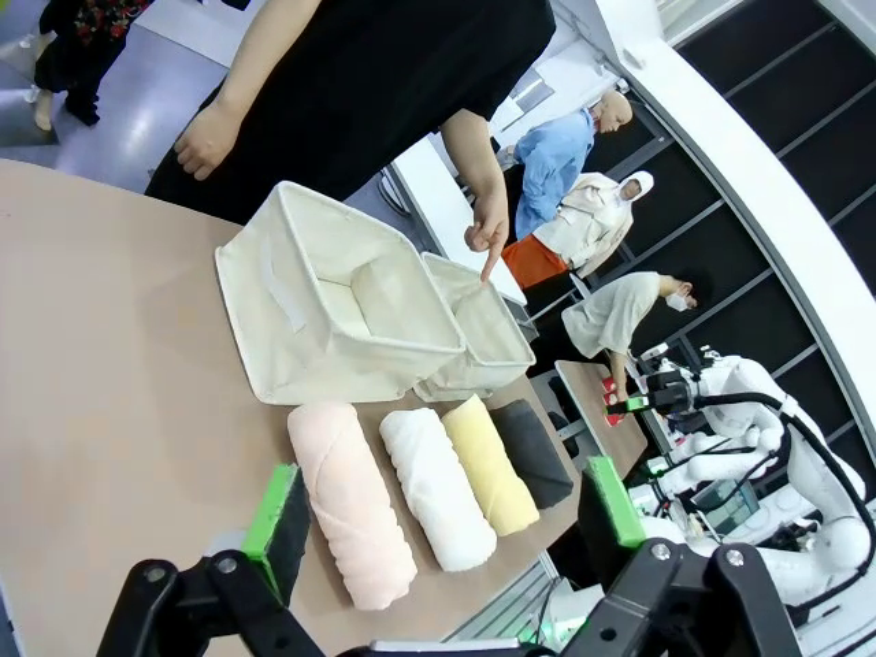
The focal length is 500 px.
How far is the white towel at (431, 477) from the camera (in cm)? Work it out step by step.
Real size ≈ 21.5 cm
Edge pixels: (399, 410), (474, 567)
Apparent size = √((474 - 399)² + (567 - 410)²) = 174 px
Depth = focal length × real size / apparent size = 500 × 21.5 / 174 = 61.8 cm
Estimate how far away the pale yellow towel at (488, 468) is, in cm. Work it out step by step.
Real size ≈ 20.8 cm
Edge pixels: (457, 407), (520, 530)
Apparent size = √((520 - 457)² + (530 - 407)²) = 138 px
Depth = focal length × real size / apparent size = 500 × 20.8 / 138 = 75.4 cm
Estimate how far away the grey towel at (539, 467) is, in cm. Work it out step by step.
Real size ≈ 20.4 cm
Edge pixels: (508, 405), (557, 503)
Apparent size = √((557 - 508)² + (503 - 405)²) = 110 px
Depth = focal length × real size / apparent size = 500 × 20.4 / 110 = 92.7 cm
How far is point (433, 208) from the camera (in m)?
1.50
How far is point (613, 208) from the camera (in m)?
2.71
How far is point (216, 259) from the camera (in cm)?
55.4
